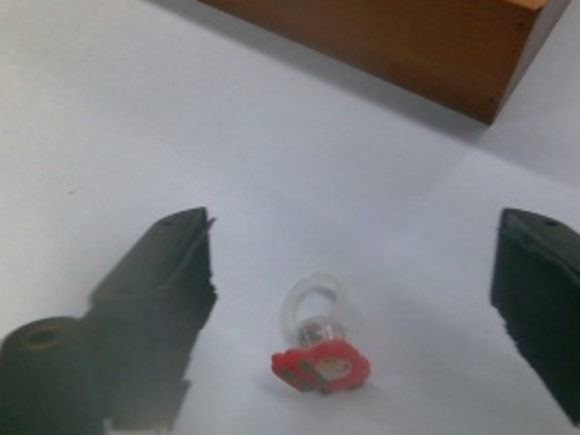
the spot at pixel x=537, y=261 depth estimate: 3.1 in
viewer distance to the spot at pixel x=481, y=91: 6.1 in
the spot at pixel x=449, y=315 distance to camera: 5.4 in
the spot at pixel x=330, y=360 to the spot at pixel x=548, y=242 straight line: 2.4 in
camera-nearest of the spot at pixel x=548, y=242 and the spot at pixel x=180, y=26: the spot at pixel x=548, y=242
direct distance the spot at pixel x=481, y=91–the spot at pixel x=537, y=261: 3.7 in
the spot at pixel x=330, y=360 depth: 4.7 in
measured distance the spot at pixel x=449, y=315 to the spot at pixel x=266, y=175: 3.1 in
